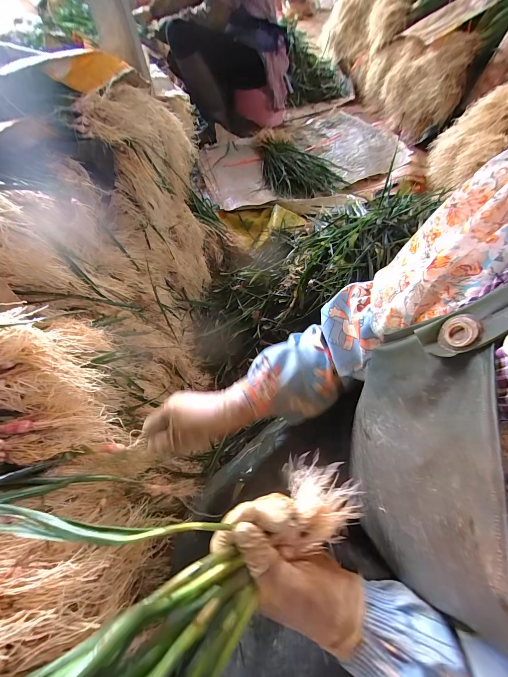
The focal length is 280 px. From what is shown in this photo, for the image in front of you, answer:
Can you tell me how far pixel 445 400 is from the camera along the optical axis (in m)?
0.197

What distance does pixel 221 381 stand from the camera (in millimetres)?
851

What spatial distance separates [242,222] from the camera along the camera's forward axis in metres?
1.204

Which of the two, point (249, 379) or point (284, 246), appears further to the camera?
point (284, 246)

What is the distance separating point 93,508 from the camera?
32.4 cm

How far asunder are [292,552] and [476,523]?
0.443ft

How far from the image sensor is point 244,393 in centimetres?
34.8

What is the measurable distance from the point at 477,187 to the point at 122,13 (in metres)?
0.888

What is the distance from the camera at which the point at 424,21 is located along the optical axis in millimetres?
1514

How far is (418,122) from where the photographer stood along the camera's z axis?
150.7cm

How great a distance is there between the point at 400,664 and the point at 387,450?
5.64 inches

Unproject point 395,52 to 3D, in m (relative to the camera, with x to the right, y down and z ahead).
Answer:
(0.841, -1.703, 1.666)

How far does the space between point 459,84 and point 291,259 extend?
1.370 m

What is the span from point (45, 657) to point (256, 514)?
0.205 metres

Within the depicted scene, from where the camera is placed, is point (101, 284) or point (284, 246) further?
point (284, 246)

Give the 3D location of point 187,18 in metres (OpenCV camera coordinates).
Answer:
(-0.303, -1.445, 1.264)

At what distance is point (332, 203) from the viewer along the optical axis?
3.919 feet

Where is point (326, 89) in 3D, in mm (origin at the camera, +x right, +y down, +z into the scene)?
(549, -1876, 2107)

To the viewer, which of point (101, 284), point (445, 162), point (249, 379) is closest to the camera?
point (249, 379)

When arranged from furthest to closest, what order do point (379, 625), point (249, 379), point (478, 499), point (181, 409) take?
point (249, 379) > point (181, 409) > point (379, 625) > point (478, 499)

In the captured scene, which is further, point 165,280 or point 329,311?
point 165,280

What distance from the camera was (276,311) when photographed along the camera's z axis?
2.862 feet

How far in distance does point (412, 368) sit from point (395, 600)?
0.194 m
